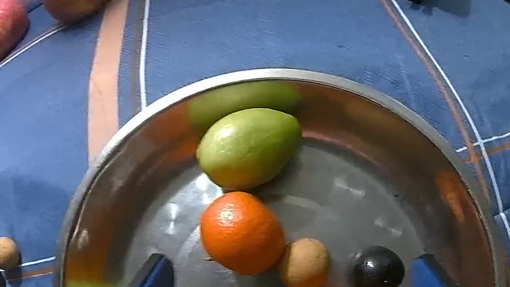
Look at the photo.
Width-wise, the green fruit located at column 248, row 146 comes in at 3.7 cm.
Based on the photo, the length of the green fruit located at column 248, row 146 is estimated at 5.3 cm.
The estimated depth of the green fruit located at column 248, row 146 from the camera is 14.1 cm.
From where the picture was taken, the brown round fruit located at column 304, row 266 is about 13.4 cm away.
